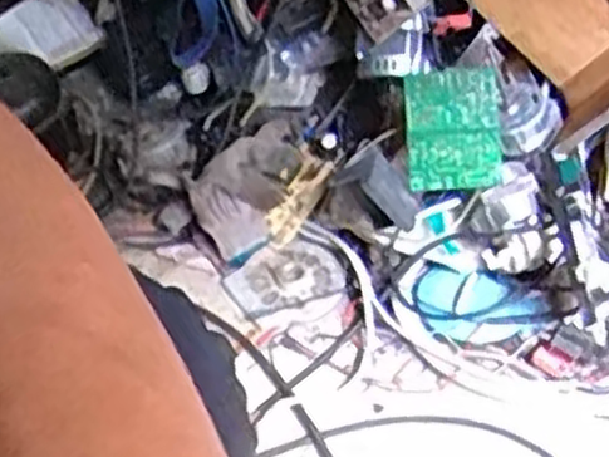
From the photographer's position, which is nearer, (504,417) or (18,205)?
(18,205)

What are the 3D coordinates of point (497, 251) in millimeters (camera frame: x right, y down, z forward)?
(202, 24, 992)

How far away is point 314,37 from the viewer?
3.551ft

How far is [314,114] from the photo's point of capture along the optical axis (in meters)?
1.124

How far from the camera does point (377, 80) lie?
3.440 feet

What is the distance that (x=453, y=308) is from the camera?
1.010 m

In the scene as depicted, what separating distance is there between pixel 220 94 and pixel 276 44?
0.094 meters

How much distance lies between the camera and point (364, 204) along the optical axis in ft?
3.300

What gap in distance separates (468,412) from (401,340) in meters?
0.099

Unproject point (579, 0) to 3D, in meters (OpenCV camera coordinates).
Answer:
(0.283, -0.234, 0.982)

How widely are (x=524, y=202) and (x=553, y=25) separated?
0.637ft

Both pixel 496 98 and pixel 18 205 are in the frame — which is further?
pixel 496 98

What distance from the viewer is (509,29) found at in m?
1.037

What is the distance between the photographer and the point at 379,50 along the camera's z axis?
3.341 ft

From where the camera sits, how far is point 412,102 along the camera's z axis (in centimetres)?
100.5

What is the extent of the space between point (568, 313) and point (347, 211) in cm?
25.3

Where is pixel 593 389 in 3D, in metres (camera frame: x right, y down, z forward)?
(0.289, 0.161, 0.945)

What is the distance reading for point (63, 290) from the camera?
0.674ft

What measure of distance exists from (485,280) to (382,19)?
0.962ft

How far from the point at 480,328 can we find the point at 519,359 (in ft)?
0.166
